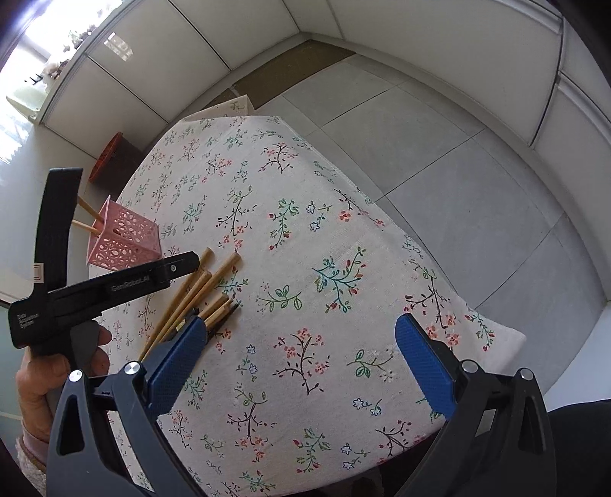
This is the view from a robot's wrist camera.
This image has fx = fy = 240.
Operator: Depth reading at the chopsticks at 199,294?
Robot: about 24.2 cm
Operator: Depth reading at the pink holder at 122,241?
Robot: about 24.5 cm
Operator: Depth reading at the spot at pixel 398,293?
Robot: about 16.8 cm
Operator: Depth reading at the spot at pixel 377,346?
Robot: about 16.3 cm
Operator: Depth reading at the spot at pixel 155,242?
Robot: about 30.4 cm
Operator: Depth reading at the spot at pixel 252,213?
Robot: about 25.0 cm
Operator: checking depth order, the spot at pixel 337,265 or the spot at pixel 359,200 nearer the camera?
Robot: the spot at pixel 337,265
